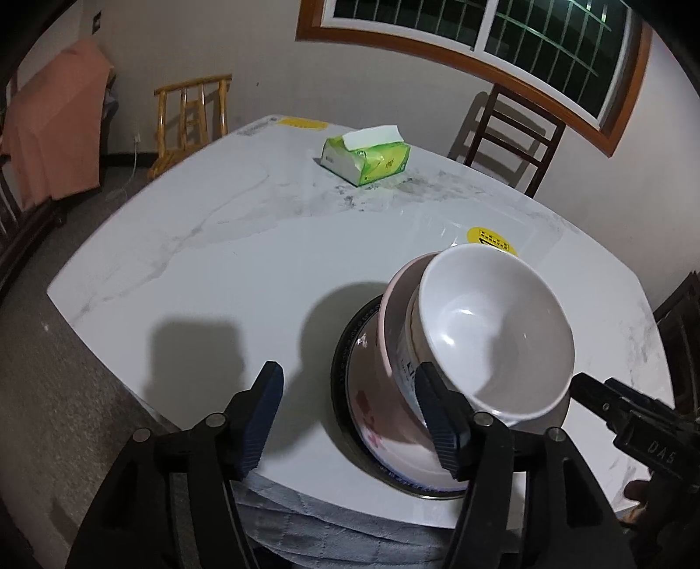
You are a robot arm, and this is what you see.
The spot at pixel x=360, y=122 lies at roughly 1031 millimetres from the camera.
The z-distance from the camera to the floral white plate at x=363, y=407 is 183 millimetres.
The green tissue box at x=368, y=158 appears at a camera distance of 385 millimetres.
The distance separating the pink plate at x=393, y=315 and the dark-rimmed plate at x=346, y=350 is roughly 62 millimetres.
The scene depth at the white bowl at x=495, y=332 is 183 millimetres.
Of the two, the dark-rimmed plate at x=346, y=350 and the yellow wooden chair at x=192, y=114, the one nearest the camera is the dark-rimmed plate.
Of the pink plate at x=393, y=315 and the spot at pixel x=325, y=262, the one nearer the lens is the pink plate at x=393, y=315.
